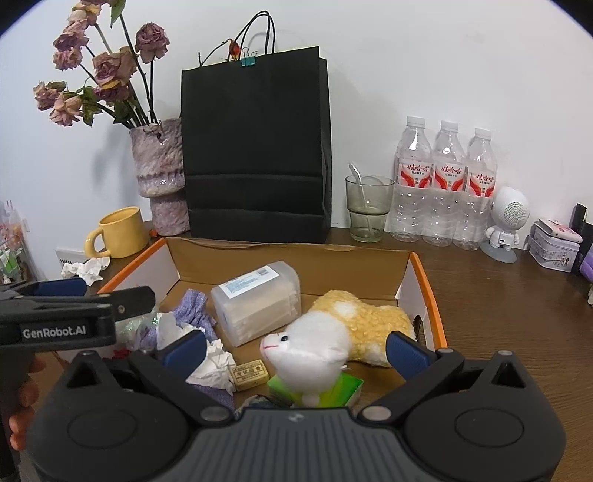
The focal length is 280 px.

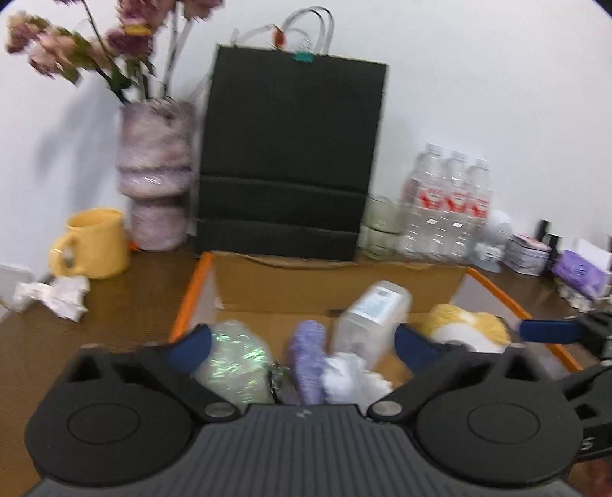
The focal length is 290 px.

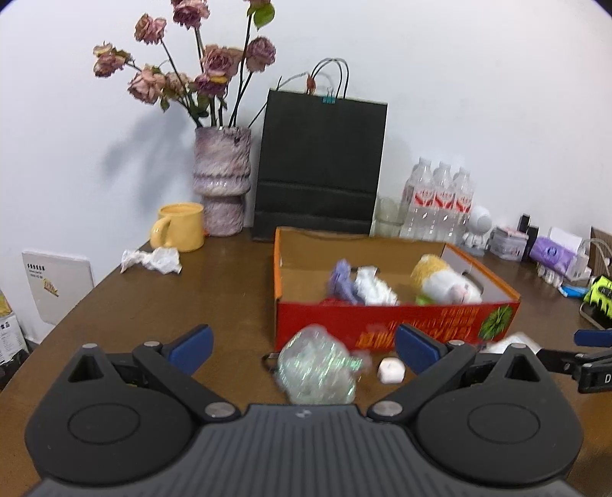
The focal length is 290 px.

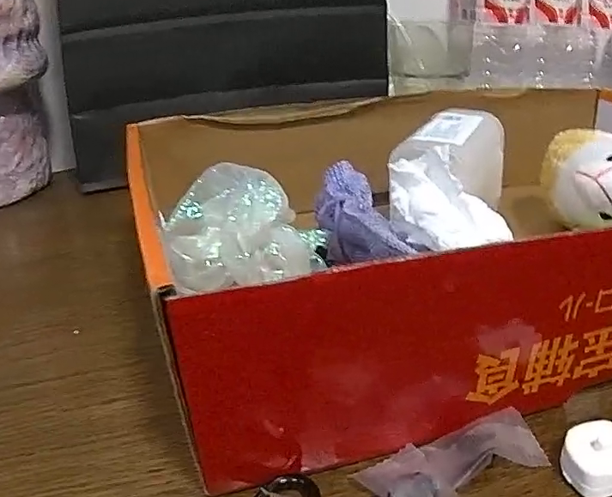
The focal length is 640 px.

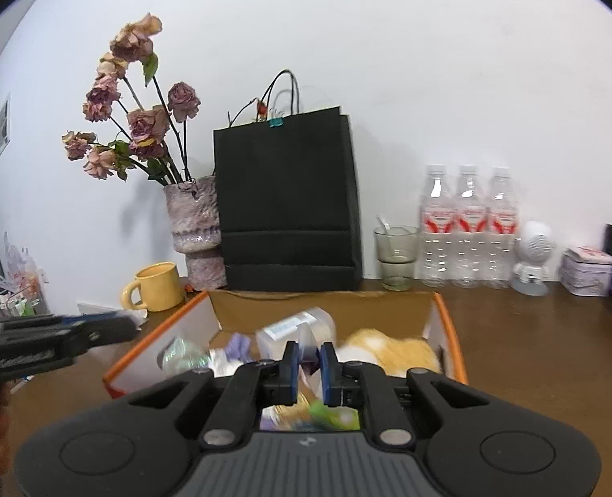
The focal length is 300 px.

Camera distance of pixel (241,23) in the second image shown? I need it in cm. approx. 37.2 cm
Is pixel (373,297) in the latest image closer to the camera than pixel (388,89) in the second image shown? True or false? true
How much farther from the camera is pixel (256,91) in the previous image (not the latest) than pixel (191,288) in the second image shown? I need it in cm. 27.9 cm
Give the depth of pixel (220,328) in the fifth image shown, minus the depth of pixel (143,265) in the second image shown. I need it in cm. 6.8 cm
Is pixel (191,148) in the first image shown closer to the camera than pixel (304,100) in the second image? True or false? false
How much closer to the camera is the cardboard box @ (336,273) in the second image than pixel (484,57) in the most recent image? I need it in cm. 9.8 cm
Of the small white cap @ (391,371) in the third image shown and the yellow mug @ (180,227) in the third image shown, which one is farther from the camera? the yellow mug
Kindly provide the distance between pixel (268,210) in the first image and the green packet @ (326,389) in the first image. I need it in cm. approx. 32.2 cm
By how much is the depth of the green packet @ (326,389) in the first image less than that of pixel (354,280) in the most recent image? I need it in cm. 31.2 cm
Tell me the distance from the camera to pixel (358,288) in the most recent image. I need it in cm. approx. 56.3 cm
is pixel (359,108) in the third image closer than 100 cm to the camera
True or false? true
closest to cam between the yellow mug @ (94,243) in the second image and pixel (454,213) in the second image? the yellow mug @ (94,243) in the second image
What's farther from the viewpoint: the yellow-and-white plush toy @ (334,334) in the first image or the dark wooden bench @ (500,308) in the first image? the dark wooden bench
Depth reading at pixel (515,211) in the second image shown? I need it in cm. approx. 56.7 cm
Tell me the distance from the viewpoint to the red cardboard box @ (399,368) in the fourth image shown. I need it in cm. approx. 18.1 cm
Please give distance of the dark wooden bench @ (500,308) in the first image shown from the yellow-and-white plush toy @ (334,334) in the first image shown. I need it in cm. approx. 27.5 cm
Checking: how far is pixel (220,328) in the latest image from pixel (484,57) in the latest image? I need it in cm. approx. 68.8 cm
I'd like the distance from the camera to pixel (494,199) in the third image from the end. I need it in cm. approx. 71.5 cm
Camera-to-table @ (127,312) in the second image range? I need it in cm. approx. 27.6 cm
